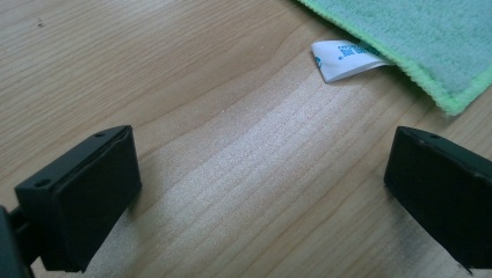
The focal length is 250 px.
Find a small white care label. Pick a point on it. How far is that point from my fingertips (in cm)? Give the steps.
Where the fingertips would meet: at (257, 128), depth ≈ 10.8 cm
Small white care label: at (346, 58), depth ≈ 11.5 cm
Ahead = object depth - fingertip depth = 11.5 - 10.8 = 0.7 cm
Right of the fingertips ≈ 4.1 cm
Down from the fingertips ≈ -3.3 cm
Straight-line distance = sqrt(ahead^2 + right^2 + down^2) = sqrt(0.7^2 + 4.1^2 + (-3.3)^2) = 5.3 cm
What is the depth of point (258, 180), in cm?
9.7
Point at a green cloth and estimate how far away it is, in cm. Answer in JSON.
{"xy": [431, 35], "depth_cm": 12.3}
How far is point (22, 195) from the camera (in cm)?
5.2
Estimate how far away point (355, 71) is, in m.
0.114
